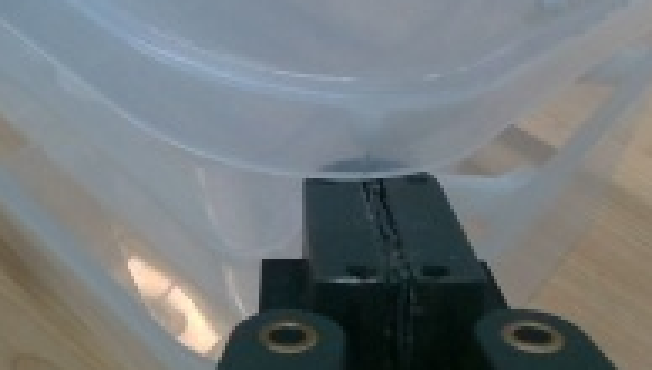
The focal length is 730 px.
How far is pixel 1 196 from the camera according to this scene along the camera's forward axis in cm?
17.3

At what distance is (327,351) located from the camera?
7.3cm

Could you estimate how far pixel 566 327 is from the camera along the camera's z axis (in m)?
0.077

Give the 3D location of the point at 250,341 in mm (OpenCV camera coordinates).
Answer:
(-8, 16, 75)

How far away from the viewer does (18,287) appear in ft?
0.873

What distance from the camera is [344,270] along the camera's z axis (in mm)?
86

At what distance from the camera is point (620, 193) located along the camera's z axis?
28.7 cm

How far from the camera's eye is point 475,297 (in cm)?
8.5

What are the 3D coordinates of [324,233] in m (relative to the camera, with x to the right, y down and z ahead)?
(0.000, 0.006, 0.096)

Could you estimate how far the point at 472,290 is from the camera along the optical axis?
8.4 centimetres

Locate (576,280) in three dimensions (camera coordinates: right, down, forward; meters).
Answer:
(0.089, 0.034, 0.263)

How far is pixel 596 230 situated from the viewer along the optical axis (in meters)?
0.276
